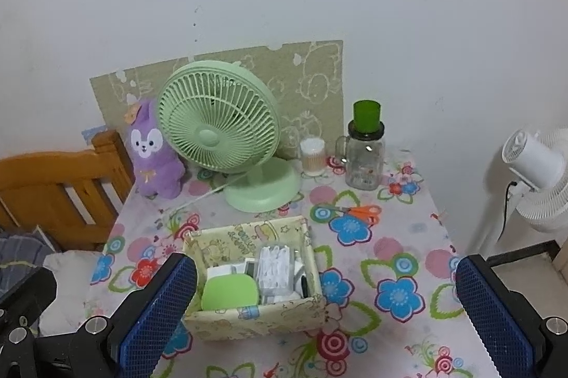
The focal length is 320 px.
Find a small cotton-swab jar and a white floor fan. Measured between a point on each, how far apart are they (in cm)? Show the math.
Small cotton-swab jar: pixel (312, 156), depth ≈ 69.3 cm
White floor fan: pixel (554, 179), depth ≈ 65.2 cm
Gap in the image plane ≈ 60.2 cm
Depth gap = 69.3 - 65.2 = 4.1 cm
Total distance = sqrt(gap in the image plane^2 + depth gap^2) = sqrt(60.2^2 + 4.1^2) = 60.3 cm
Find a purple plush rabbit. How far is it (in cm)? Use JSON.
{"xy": [153, 153], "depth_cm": 62.8}
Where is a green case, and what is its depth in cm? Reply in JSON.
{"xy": [230, 292], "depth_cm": 42.5}
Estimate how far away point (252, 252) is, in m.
0.512
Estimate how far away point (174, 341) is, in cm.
41.3
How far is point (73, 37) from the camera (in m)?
0.518
